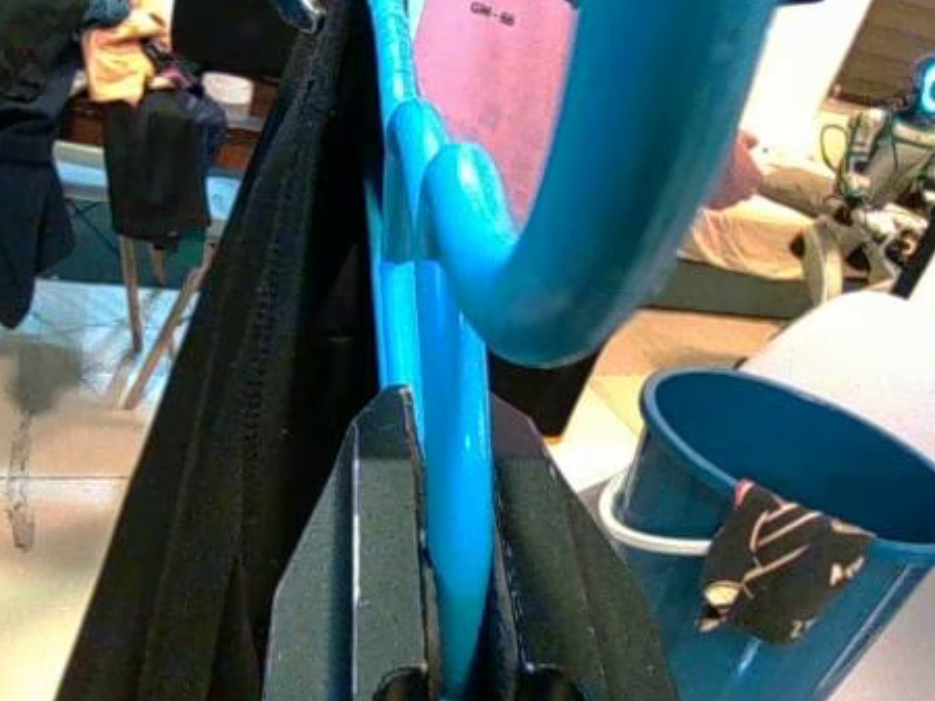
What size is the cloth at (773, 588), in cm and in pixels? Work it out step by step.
True size ~ 9.4 cm
Edge pixels: (754, 634), (806, 511)
Size in pixels = sqrt((806 - 754)**2 + (634 - 511)**2) = 134 px
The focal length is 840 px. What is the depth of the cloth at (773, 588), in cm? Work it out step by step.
Depth = focal length * true size / size in pixels = 840 * 9.4 / 134 = 58.9 cm
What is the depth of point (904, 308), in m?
0.81
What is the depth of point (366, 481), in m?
0.08
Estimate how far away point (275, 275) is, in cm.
14.1
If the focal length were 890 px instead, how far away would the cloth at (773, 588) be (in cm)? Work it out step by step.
Depth = focal length * true size / size in pixels = 890 * 9.4 / 134 = 62.4 cm
